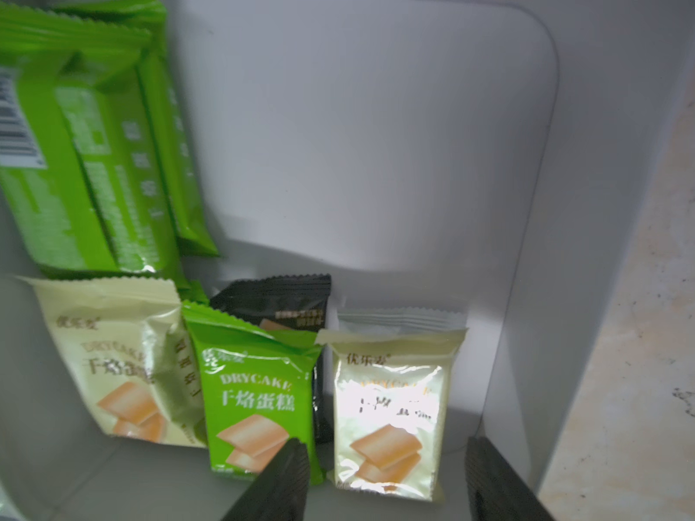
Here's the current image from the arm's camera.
Along the approach direction, how far must the gripper still advance to reach the pale yellow packet? Tell me briefly.

0.5 in from the fingertips.

Compute the x-y correction (gripper frame, no approach) needed to point the gripper at the pale yellow packet. Answer in a sentence.

Move 0.0 in to the left and 0.1 in up to align with the pale yellow packet.

